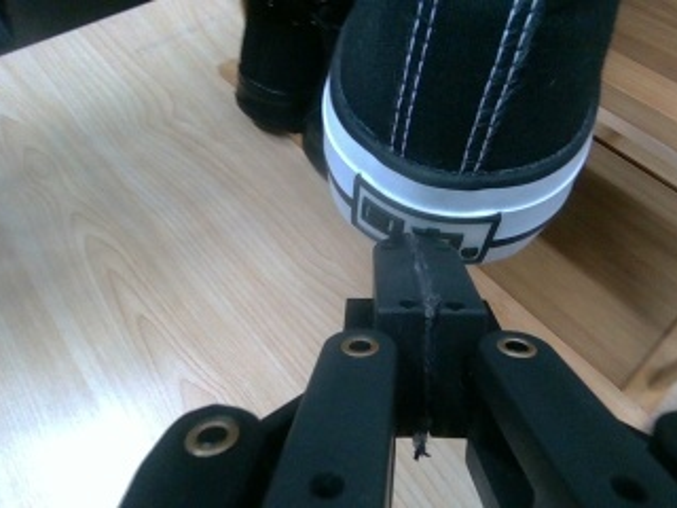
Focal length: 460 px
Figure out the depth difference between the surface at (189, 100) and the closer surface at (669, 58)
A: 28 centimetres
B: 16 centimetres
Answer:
A
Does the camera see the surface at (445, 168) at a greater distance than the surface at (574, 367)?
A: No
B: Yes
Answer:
A
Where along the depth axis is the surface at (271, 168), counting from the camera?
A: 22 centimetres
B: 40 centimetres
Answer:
B
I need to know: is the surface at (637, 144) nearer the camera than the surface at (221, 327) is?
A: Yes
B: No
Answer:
B
